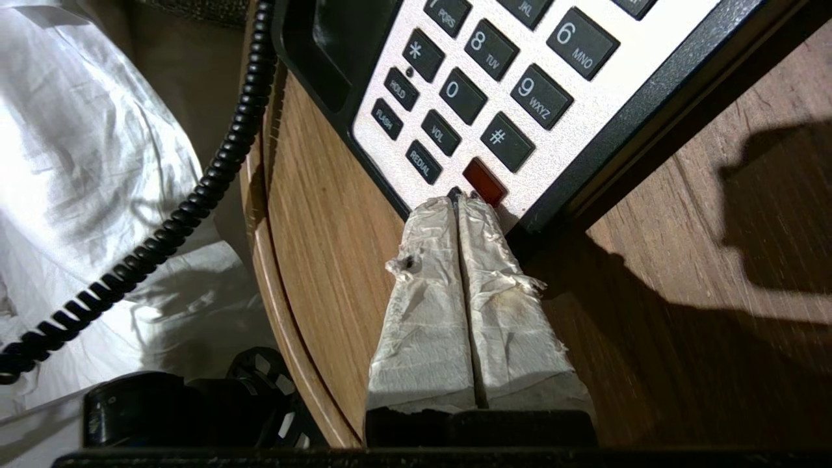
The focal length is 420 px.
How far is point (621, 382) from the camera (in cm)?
14.0
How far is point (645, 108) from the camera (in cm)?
9.0
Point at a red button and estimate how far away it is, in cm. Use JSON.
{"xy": [485, 182], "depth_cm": 12.4}
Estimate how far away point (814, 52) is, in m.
0.101
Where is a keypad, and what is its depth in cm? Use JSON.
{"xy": [493, 84], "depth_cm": 11.4}
